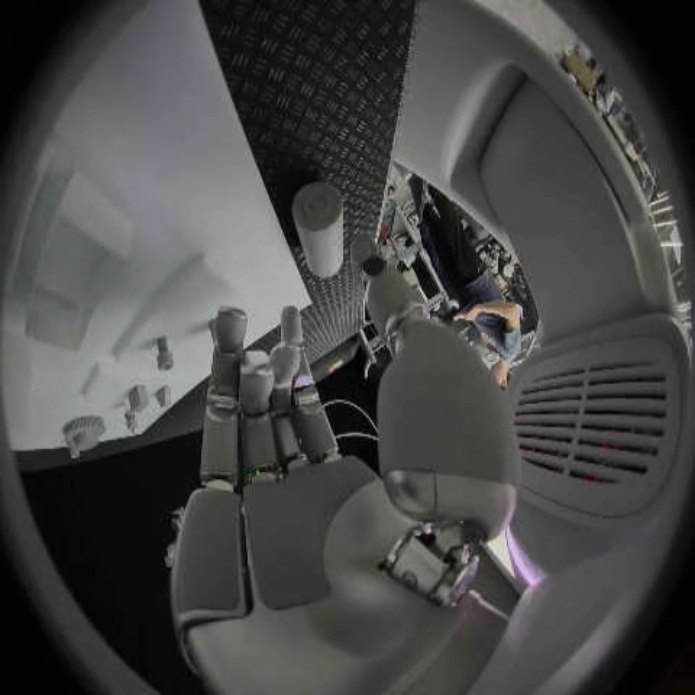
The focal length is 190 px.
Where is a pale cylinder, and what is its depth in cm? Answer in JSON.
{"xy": [319, 223], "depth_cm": 10.9}
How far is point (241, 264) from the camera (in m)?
0.126
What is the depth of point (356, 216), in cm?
16.7
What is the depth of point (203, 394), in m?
0.298
